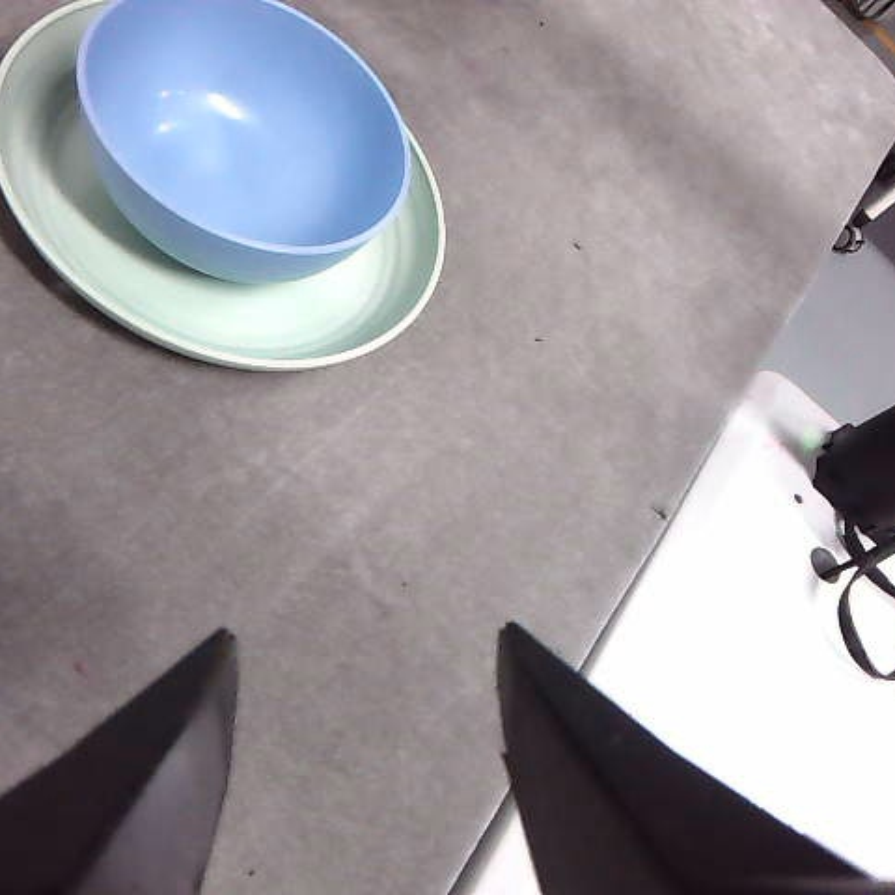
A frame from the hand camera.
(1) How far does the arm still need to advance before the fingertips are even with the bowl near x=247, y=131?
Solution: 32.6 cm
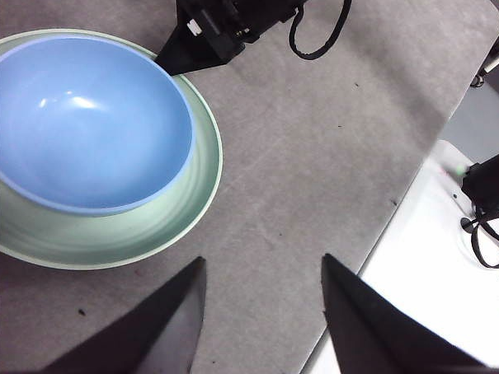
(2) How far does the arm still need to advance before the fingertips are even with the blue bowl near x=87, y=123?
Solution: 18.1 cm
